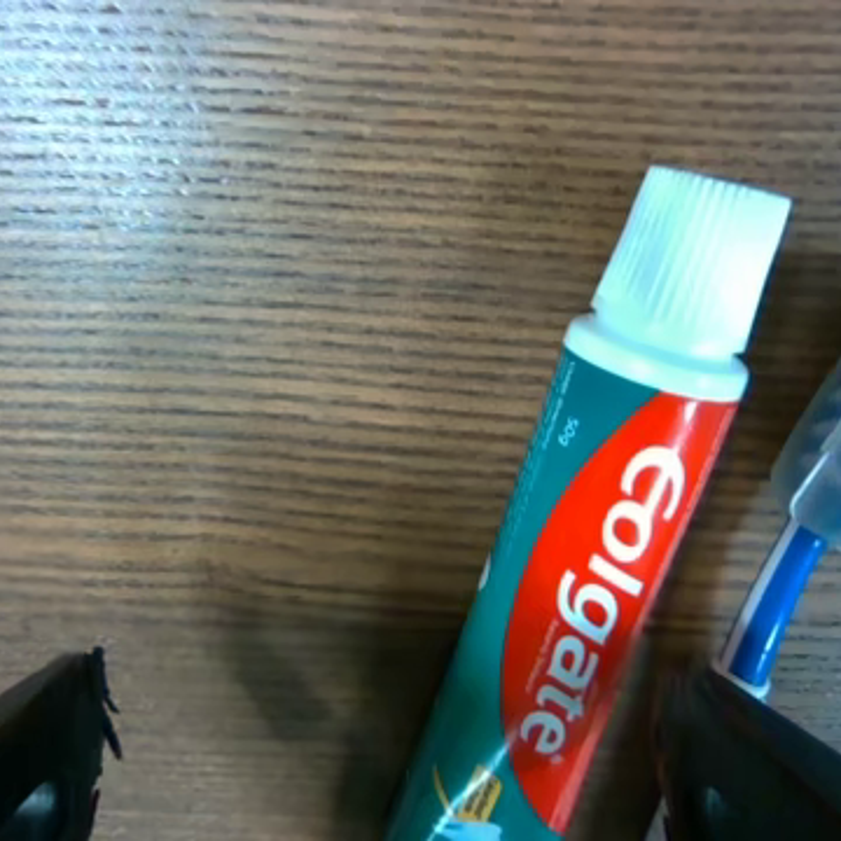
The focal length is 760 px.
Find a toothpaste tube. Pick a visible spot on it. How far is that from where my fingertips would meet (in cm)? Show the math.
Where the fingertips would meet: at (378, 690), depth ≈ 9.5 cm
Toothpaste tube: at (650, 377), depth ≈ 8.5 cm
Forward = object depth - fingertip depth = 8.5 - 9.5 = -1.0 cm
Right of the fingertips ≈ 3.1 cm
Down from the fingertips ≈ -3.9 cm
Distance = √(forward² + right² + down²) = √((-1.0)² + 3.1² + (-3.9)²) = 5.1 cm
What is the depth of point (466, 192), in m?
0.101
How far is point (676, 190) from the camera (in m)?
0.082
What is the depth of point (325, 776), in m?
0.131
